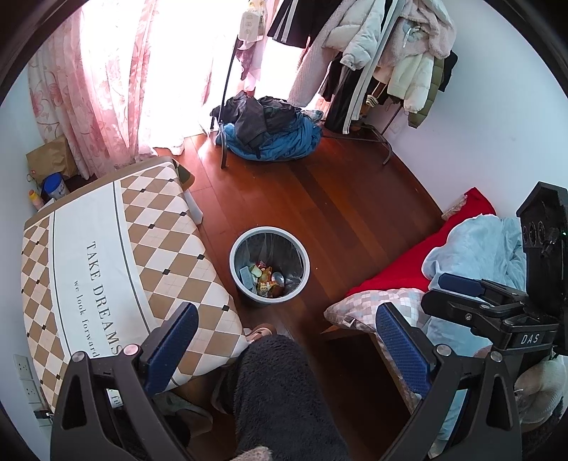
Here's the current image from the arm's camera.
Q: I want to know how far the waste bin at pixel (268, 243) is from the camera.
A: 0.765 m
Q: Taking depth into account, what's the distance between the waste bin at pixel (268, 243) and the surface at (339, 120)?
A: 0.870 m
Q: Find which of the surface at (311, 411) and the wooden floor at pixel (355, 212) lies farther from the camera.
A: the wooden floor at pixel (355, 212)
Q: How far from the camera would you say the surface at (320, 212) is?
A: 1.182 m
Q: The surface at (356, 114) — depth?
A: 1.098 m
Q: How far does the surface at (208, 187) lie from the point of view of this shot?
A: 1.063 m
